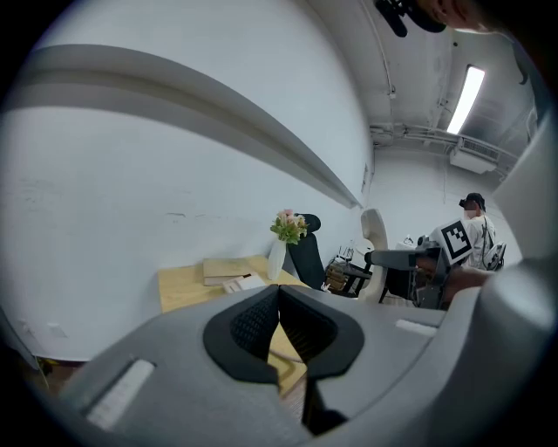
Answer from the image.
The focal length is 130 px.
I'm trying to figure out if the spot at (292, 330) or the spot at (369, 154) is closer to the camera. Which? the spot at (292, 330)
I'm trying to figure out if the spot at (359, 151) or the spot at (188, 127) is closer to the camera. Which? the spot at (188, 127)
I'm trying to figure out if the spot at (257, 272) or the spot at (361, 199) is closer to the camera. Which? the spot at (257, 272)
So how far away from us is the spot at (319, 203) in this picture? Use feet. 4.6 ft
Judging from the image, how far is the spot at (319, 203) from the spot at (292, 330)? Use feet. 4.6 ft
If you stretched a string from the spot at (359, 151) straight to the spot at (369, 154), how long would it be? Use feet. 3.4 ft
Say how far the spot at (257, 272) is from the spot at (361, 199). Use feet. 8.7 ft
